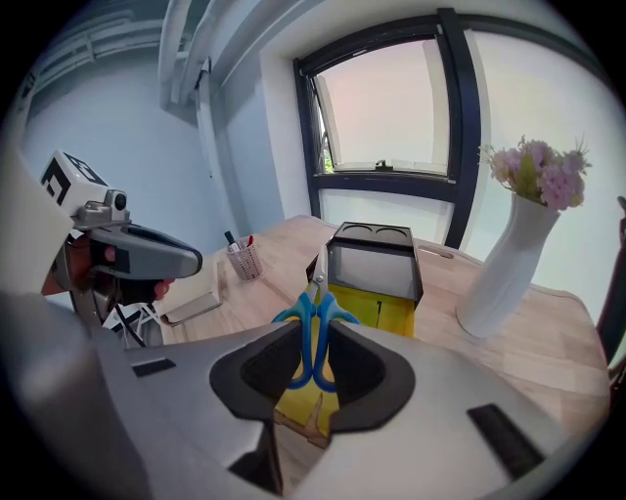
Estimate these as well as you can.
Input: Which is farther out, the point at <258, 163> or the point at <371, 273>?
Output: the point at <258, 163>
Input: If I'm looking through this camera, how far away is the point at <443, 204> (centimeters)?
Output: roughly 58.6 centimeters
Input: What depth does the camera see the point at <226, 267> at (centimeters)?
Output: roughly 45.6 centimeters
